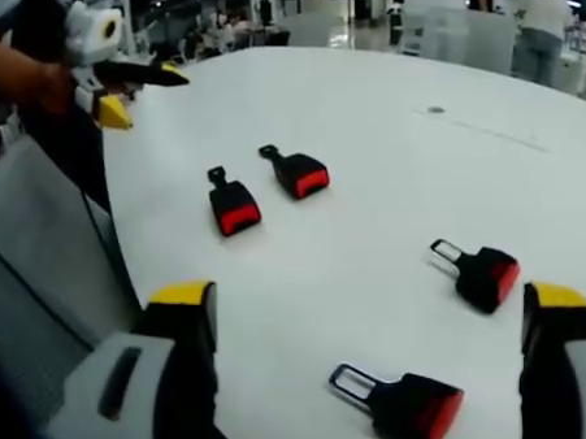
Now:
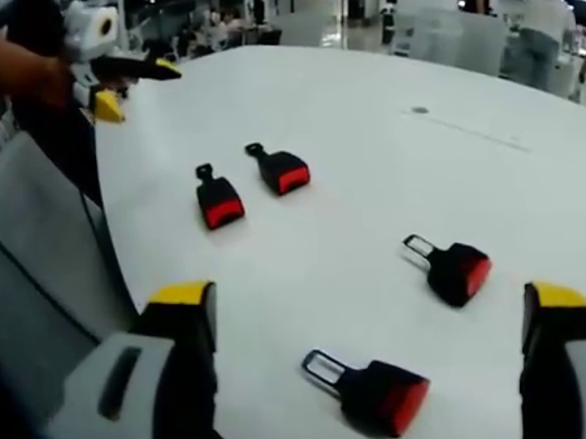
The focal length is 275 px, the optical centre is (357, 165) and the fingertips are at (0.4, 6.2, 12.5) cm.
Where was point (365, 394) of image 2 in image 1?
[398, 409]
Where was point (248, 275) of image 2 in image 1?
[266, 283]
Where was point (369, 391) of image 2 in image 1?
[403, 406]
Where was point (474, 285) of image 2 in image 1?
[504, 290]
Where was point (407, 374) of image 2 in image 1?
[441, 386]
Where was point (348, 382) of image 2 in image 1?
[380, 397]
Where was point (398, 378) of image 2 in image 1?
[432, 391]
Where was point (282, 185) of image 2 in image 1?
[300, 188]
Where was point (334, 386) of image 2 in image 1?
[365, 401]
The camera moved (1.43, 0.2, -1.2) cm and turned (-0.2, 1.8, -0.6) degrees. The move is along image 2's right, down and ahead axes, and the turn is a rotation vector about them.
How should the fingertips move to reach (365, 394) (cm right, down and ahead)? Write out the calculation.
In image 1: (398, 409)
Lens distortion: too large to triangulate
Depth ≈ 13.0 cm
Right of the camera ≈ 0.5 cm
Down from the camera ≈ 14.6 cm
From the fingertips = (right, down, depth) - fingertips = (0.5, 14.6, 13.0) - (0.4, 6.2, 12.5) = (0.1, 8.4, 0.5) cm
Between the fingers? no
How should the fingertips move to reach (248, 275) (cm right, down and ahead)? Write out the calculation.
In image 1: (266, 283)
Lens distortion: too large to triangulate
Depth ≈ 23.5 cm
Right of the camera ≈ -10.5 cm
Down from the camera ≈ 10.7 cm
From the fingertips = (right, down, depth) - fingertips = (-10.5, 10.7, 23.5) - (0.4, 6.2, 12.5) = (-10.9, 4.5, 11.0) cm
Between the fingers? no
